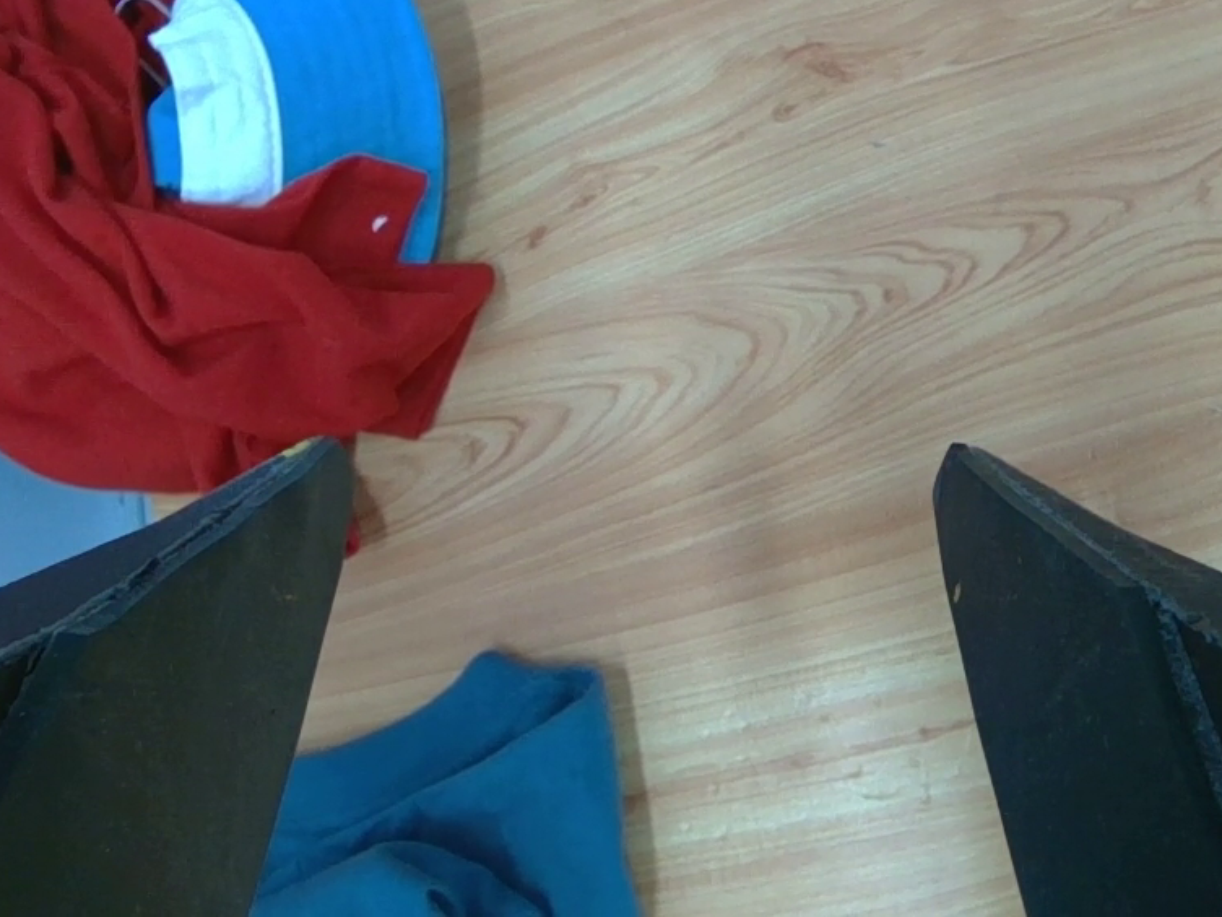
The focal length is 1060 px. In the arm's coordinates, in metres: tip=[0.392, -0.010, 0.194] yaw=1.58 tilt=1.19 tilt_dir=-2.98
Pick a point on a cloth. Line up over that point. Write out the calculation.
Cloth: at (455, 817)
Going straight down, the gripper lands at: (860, 572)
Error right in the picture ≈ -0.120 m
Error up in the picture ≈ -0.071 m
Picture right, in the arm's axes = (cos(yaw), sin(yaw)) = (cos(1.58), sin(1.58)) = (-0.009, 1.000)
Picture up, in the arm's axes = (-sin(yaw), cos(yaw)) = (-1.000, -0.009)
Move = error right × picture right + error up × picture up = -0.120 × (-0.009, 1.000) + (-0.071) × (-1.000, -0.009) = (0.072, -0.119) m
New position = tip + move = (0.392, -0.010) + (0.072, -0.119) = (0.464, -0.129) m
Length of the move = √(0.072² + (-0.119)²) = 0.139 m
Lined up already (within 0.02 m)? 0.139 ≥ 0.02, so no
